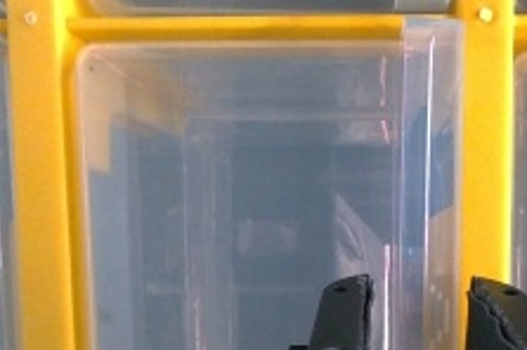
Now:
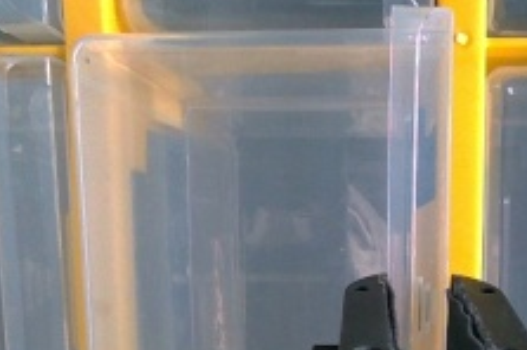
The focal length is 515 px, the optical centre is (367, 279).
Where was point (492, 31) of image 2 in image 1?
[520, 8]
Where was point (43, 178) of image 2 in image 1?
out of view
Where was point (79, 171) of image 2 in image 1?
[23, 170]
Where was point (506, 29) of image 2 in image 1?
out of view
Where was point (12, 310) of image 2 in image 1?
out of view
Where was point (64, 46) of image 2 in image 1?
[6, 19]
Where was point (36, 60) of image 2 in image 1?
out of view
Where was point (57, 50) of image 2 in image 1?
out of view
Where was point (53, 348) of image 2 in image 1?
out of view
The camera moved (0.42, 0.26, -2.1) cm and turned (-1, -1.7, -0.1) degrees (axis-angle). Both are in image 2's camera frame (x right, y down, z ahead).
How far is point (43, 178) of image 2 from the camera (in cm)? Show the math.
In image 1: out of view, so can't triangulate
Depth ≈ 12.6 cm
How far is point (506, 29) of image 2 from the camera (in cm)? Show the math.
In image 1: out of view, so can't triangulate
Depth ≈ 13.5 cm
